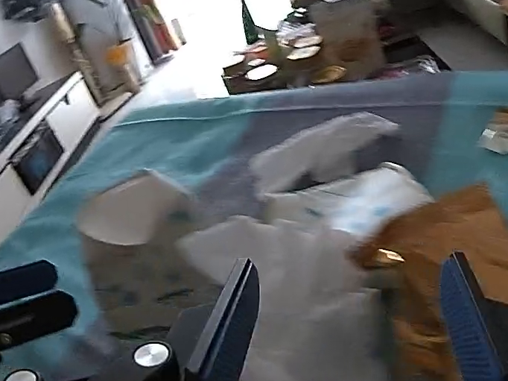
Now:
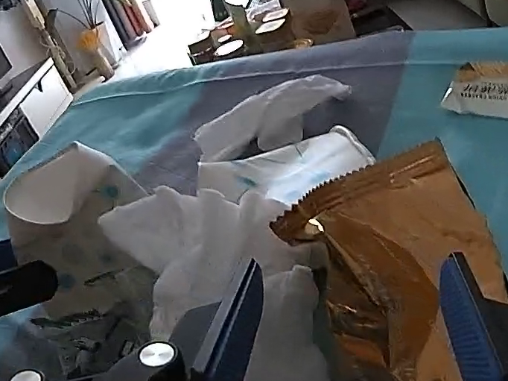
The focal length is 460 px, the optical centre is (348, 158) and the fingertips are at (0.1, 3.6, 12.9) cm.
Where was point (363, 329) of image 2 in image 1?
[428, 342]
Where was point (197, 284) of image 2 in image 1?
[279, 305]
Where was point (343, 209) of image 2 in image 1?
[406, 241]
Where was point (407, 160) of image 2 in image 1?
[459, 198]
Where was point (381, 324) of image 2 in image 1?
[441, 335]
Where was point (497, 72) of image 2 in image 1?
out of view
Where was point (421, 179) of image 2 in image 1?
[471, 215]
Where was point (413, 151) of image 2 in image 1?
[463, 191]
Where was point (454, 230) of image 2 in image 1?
[499, 259]
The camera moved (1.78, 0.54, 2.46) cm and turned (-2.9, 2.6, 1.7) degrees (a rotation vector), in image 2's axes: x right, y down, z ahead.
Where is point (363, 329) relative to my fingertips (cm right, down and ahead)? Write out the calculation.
Match in image 1: (428, 342)
Lens distortion: too large to triangulate
Depth by eye ≈ 12.9 cm
Right of the camera ≈ 0.5 cm
Down from the camera ≈ 5.0 cm
Offset = (right, down, depth) − fingertips = (0.5, 5.0, 12.9) − (0.1, 3.6, 12.9) = (0.4, 1.4, 0.0) cm
Is that point where the fingertips would close? maybe
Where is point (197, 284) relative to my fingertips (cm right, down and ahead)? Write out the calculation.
Match in image 1: (279, 305)
Lens distortion: too large to triangulate
Depth by eye ≈ 14.1 cm
Right of the camera ≈ -4.9 cm
Down from the camera ≈ 4.1 cm
Offset = (right, down, depth) − fingertips = (-4.9, 4.1, 14.1) − (0.1, 3.6, 12.9) = (-5.0, 0.5, 1.2) cm
Is that point where the fingertips would close? no
